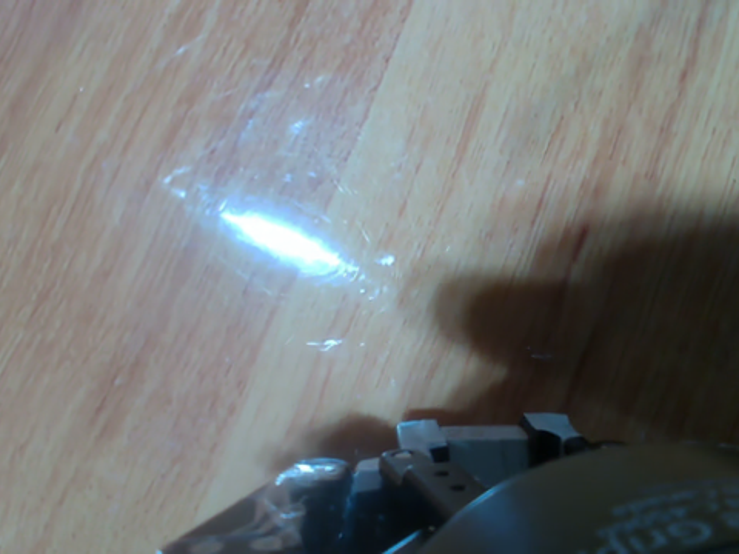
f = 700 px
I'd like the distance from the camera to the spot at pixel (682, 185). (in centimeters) 23.8
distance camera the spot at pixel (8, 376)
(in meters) 0.239
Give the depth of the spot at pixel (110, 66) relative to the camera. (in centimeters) 23.6
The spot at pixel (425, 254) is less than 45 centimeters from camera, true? Yes
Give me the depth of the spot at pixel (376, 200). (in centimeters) 23.8
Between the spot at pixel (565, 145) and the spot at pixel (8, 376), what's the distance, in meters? 0.206
